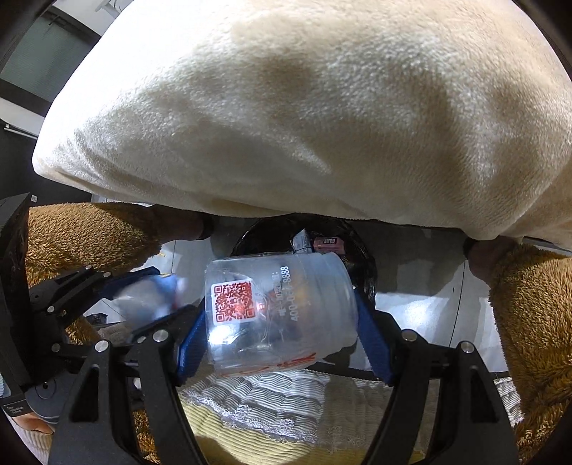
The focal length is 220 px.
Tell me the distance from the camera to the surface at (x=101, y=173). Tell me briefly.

Roughly 113mm from the viewpoint.

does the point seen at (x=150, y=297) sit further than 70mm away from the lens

Yes.

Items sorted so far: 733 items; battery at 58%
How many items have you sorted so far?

733 items

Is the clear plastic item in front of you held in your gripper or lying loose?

Held in the gripper

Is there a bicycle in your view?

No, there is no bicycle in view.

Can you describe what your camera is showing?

A black gripper with blue pads holds a shiny clear plastic item with a red and white label, with a large cream plush surface above, brown fuzzy fabric at the sides and a black bag-like opening behind it.

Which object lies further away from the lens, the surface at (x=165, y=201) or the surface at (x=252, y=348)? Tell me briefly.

The surface at (x=165, y=201) is the farther one.

